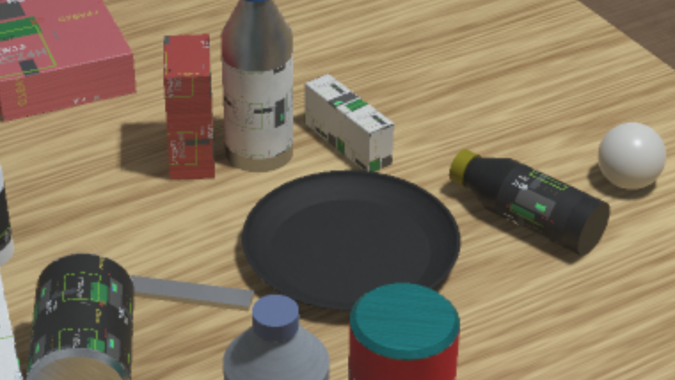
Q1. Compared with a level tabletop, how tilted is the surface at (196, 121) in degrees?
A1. 90

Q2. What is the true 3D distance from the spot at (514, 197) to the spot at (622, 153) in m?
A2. 0.106

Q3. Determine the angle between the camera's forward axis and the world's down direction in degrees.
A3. 52

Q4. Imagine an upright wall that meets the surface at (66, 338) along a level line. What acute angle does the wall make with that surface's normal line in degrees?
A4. 9

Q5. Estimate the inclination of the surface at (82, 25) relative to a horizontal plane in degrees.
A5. 0

